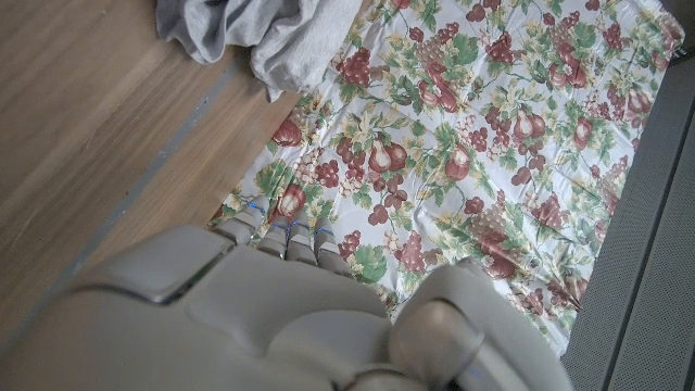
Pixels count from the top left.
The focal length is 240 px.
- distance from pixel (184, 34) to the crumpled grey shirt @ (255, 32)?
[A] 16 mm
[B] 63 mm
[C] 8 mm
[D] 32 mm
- B
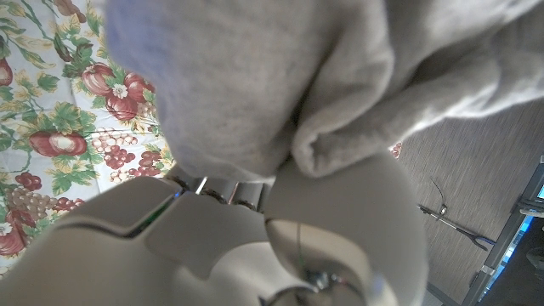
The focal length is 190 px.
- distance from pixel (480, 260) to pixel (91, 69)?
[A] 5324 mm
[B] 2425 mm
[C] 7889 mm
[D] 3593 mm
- B
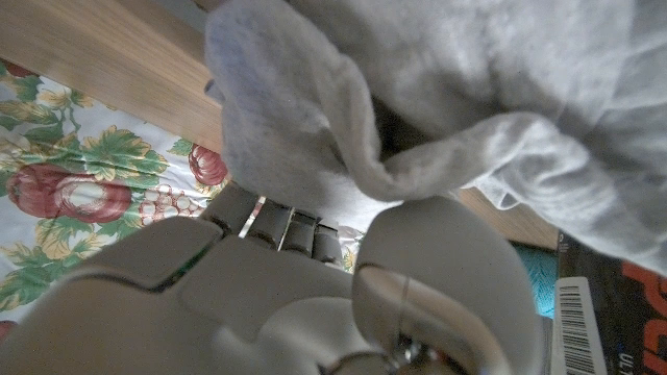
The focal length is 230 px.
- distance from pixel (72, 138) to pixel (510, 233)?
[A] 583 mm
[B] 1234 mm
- A
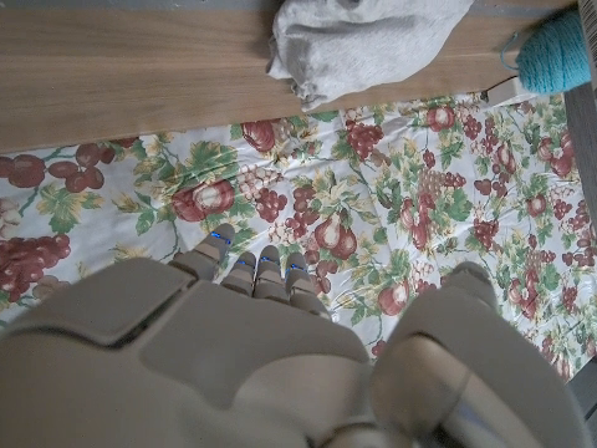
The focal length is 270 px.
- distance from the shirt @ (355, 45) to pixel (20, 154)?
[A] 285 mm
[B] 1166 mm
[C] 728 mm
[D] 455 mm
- D
